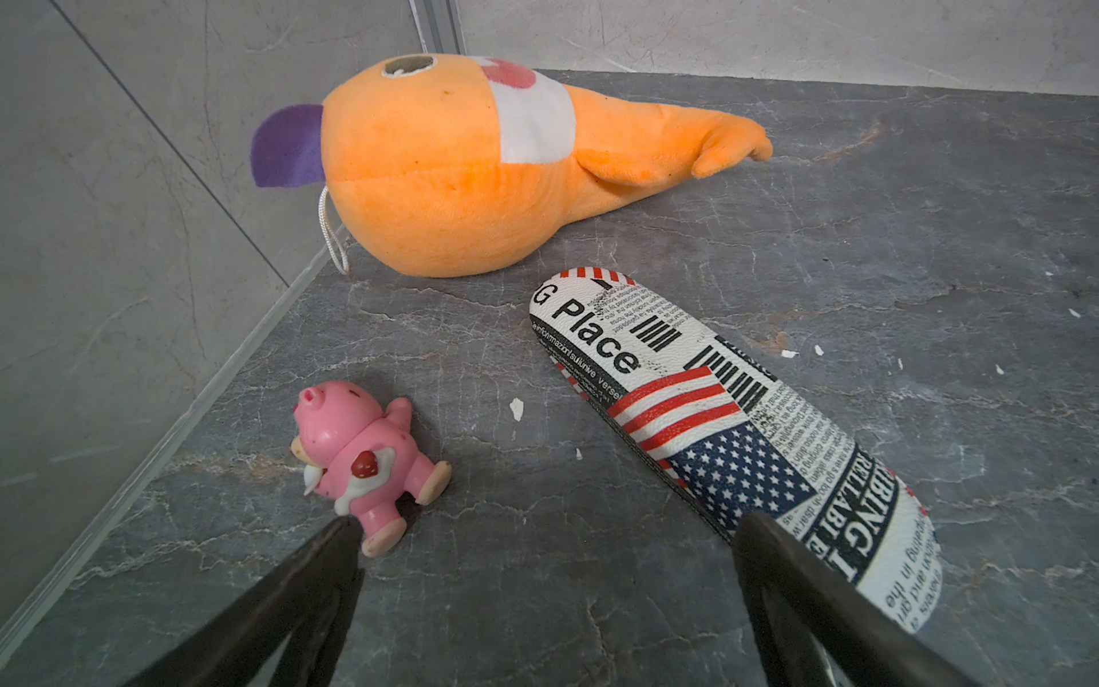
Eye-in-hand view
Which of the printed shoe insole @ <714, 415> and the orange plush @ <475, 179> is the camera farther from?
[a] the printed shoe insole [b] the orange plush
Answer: b
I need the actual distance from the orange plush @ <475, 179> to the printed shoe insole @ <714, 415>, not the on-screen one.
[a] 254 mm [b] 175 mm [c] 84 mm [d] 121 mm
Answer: d
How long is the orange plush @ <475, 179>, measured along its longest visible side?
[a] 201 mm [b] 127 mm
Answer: a
